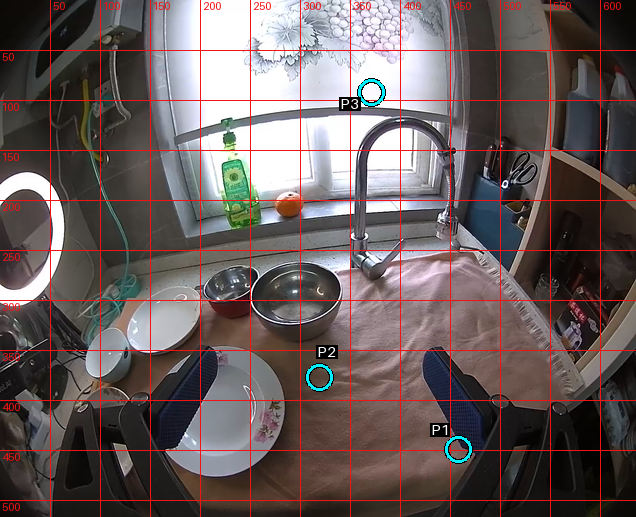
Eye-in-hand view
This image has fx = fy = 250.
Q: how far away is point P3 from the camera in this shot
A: 48.7 centimetres.
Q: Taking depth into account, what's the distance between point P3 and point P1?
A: 74.3 centimetres.
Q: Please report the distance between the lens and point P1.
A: 22.5 centimetres.
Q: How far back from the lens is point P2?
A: 33.6 centimetres.
